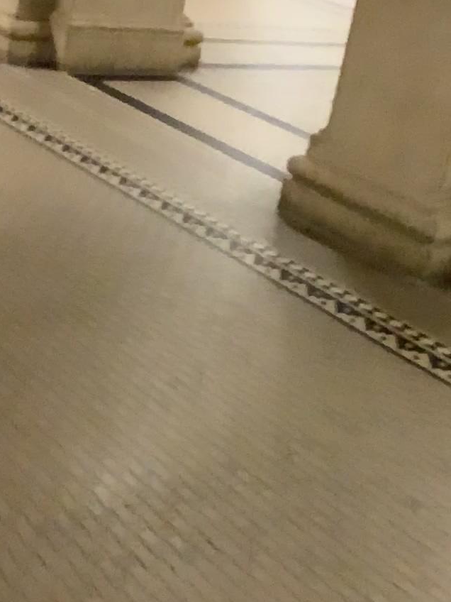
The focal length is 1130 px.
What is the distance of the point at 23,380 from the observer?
8.45ft

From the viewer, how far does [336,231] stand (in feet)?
12.8

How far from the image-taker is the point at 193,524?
219 centimetres

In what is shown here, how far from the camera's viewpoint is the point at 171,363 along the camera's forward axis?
9.21 feet

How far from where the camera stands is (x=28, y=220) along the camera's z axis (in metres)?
3.56

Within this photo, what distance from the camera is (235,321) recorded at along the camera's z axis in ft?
10.3

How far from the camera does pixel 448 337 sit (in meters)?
3.31

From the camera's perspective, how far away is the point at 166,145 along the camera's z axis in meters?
4.68

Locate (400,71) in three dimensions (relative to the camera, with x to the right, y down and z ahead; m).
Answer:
(0.58, -0.75, 3.75)

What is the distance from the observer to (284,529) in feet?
7.33
